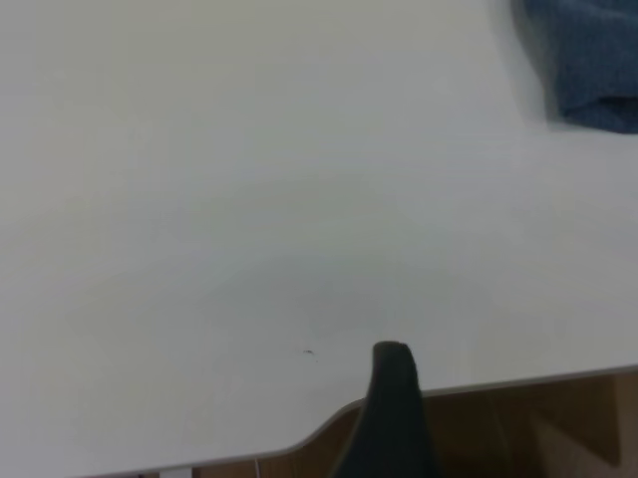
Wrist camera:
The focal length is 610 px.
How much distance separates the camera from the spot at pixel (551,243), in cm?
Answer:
41.9
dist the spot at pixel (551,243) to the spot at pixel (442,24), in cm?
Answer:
22.9
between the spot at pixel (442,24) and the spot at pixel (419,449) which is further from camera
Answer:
spot at pixel (442,24)
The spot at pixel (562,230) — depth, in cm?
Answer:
42.4
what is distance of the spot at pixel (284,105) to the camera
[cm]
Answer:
48.0
